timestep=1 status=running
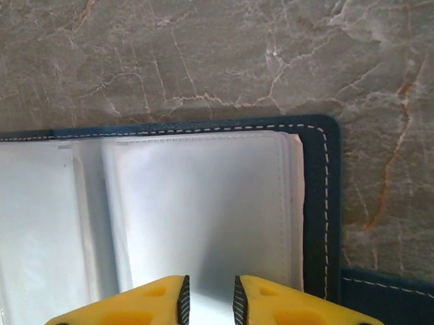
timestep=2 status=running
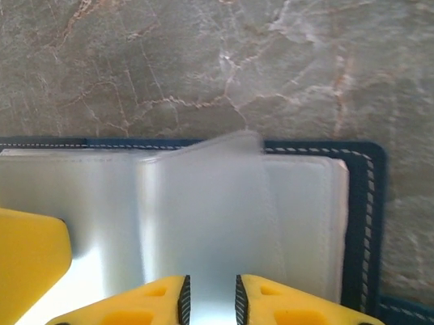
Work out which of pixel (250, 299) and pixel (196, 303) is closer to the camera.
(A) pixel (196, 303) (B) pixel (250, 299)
(B) pixel (250, 299)
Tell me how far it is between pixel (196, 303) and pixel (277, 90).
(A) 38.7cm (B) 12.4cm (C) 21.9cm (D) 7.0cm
(D) 7.0cm
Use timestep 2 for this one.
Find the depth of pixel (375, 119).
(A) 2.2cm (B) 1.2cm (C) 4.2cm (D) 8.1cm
(D) 8.1cm
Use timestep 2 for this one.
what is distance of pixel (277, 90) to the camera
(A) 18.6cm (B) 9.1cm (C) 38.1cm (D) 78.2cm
(B) 9.1cm
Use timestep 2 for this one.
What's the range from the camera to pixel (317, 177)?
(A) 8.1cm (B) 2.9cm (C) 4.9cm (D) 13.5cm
(A) 8.1cm
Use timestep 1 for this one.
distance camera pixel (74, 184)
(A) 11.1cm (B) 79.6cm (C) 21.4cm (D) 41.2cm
(A) 11.1cm
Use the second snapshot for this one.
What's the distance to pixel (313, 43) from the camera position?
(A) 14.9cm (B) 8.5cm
(B) 8.5cm
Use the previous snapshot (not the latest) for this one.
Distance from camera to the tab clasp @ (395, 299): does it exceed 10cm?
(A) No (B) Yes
(A) No
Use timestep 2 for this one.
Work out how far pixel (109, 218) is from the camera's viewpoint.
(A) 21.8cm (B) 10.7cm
(B) 10.7cm
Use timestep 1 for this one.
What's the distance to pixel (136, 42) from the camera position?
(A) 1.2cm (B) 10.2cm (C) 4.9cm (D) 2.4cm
(B) 10.2cm
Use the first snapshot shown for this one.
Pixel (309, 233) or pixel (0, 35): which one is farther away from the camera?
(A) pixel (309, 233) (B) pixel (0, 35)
(B) pixel (0, 35)
